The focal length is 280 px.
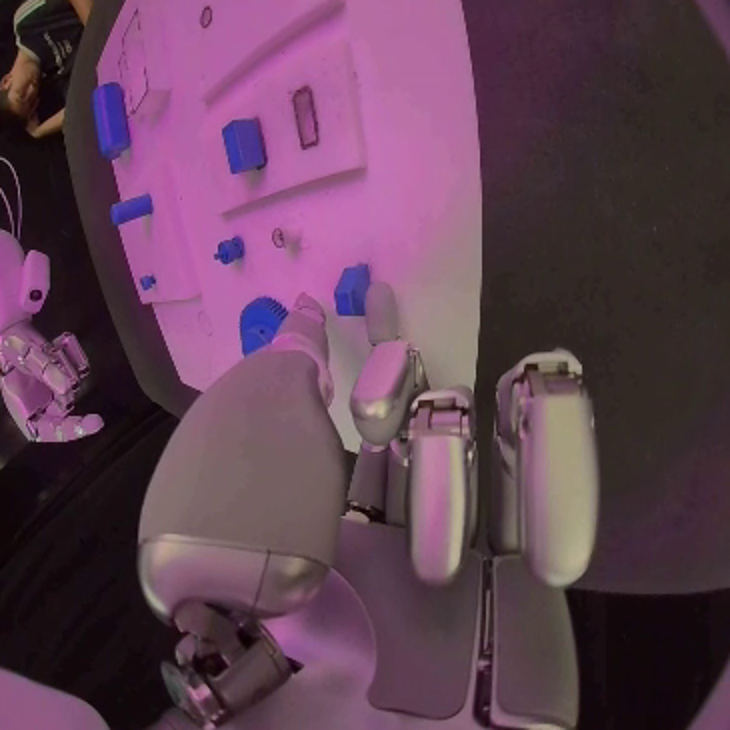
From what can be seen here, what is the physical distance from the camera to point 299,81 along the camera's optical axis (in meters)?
0.10

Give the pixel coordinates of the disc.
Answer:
(261, 321)

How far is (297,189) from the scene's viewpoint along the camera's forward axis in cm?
13.5

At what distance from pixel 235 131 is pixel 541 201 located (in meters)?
0.14

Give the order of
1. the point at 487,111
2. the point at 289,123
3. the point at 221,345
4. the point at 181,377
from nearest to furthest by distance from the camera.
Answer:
the point at 487,111
the point at 289,123
the point at 221,345
the point at 181,377

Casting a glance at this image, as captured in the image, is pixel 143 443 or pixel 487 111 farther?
pixel 143 443

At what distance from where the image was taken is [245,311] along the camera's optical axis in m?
0.19

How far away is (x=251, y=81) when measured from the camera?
11.3 cm

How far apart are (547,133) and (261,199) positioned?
0.15 m

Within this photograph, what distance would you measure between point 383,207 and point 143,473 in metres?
0.96

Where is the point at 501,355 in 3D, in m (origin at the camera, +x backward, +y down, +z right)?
(-0.128, -0.004, 0.069)

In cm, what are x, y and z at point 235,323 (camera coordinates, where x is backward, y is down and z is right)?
(-21.1, -2.9, -10.9)

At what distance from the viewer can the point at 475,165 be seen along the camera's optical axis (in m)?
0.10

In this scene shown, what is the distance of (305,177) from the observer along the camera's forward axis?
12.3 centimetres

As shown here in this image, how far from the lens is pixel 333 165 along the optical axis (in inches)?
4.55

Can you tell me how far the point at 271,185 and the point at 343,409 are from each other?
0.13m

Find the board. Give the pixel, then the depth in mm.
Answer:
[395,63], 89 mm

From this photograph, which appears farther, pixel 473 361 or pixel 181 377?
pixel 181 377

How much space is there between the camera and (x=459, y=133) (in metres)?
0.09
